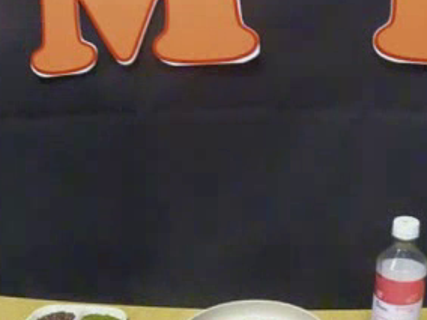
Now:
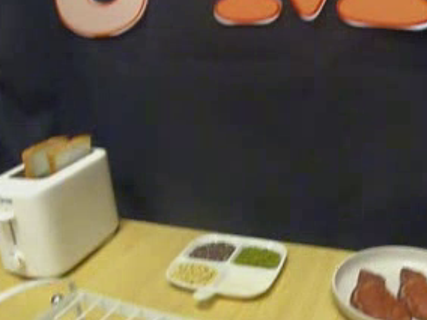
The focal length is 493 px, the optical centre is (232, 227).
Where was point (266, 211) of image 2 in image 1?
[109, 272]
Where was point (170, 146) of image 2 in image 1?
[4, 209]
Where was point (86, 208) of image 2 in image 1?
out of view
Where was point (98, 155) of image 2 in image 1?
out of view
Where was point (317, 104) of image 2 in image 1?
[141, 154]
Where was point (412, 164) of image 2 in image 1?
[248, 208]
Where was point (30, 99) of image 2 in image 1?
out of view
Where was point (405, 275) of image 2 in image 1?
out of view
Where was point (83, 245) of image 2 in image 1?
out of view
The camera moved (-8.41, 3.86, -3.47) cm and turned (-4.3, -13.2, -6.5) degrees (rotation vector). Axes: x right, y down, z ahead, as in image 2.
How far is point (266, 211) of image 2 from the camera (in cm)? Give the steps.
In image 1: (109, 272)
Lens distortion: too large to triangulate
Estimated depth ≈ 85.9 cm
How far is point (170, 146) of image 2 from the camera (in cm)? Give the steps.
In image 1: (4, 209)
Lens distortion: too large to triangulate
Estimated depth ≈ 90.2 cm
